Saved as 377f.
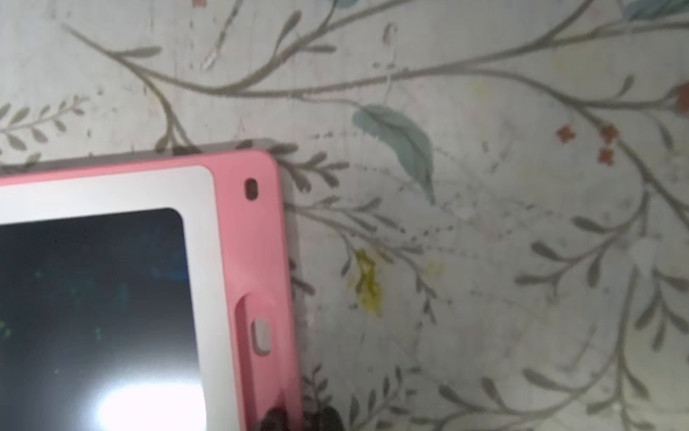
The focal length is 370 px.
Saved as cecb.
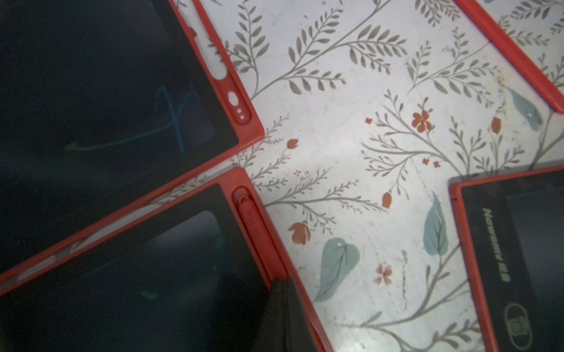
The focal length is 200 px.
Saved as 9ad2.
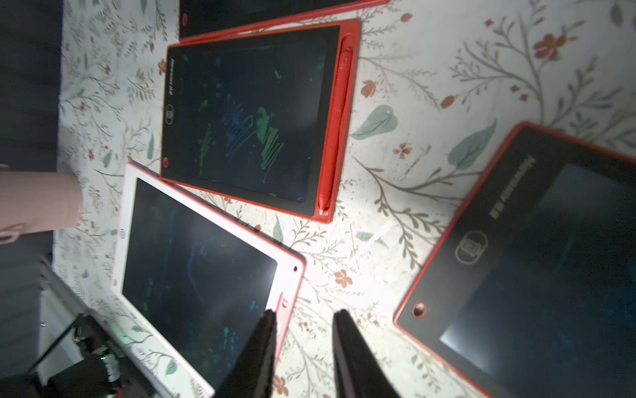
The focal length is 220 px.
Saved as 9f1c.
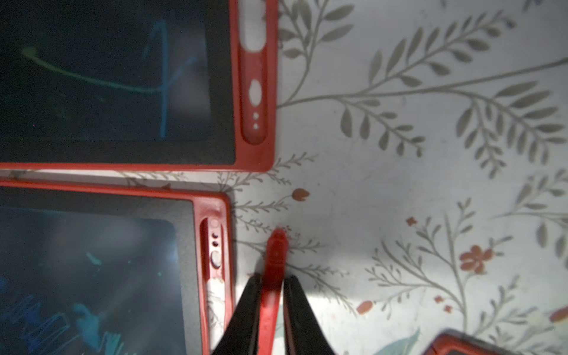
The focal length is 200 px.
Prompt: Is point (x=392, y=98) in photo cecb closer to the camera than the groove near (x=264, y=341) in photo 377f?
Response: No

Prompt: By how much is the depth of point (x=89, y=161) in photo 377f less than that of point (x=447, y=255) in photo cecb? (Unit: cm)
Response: 2.1 cm

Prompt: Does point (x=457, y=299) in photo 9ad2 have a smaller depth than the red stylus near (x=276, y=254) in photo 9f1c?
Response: No

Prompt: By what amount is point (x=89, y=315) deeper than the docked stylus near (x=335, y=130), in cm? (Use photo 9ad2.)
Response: 20.5 cm

